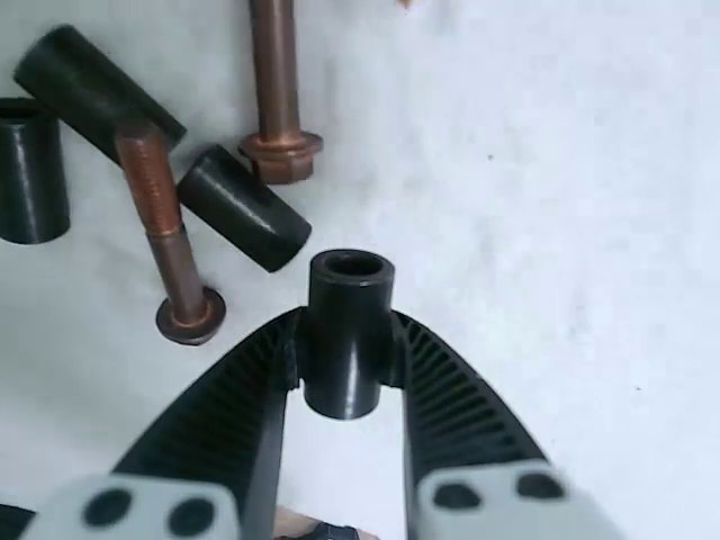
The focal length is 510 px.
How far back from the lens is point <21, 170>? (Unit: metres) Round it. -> Point <21, 170> lies at roughly 0.13 metres from the camera.
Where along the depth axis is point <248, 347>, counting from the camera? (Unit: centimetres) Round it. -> The camera is separated from point <248, 347> by 12 centimetres.
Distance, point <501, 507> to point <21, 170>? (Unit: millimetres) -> Point <21, 170> lies at a distance from point <501, 507> of about 136 millimetres.
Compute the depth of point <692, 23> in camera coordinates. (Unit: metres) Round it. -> The range from the camera to point <692, 23> is 0.12 metres.
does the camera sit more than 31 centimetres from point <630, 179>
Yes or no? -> no
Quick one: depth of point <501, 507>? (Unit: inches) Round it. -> Point <501, 507> sits 3 inches from the camera.
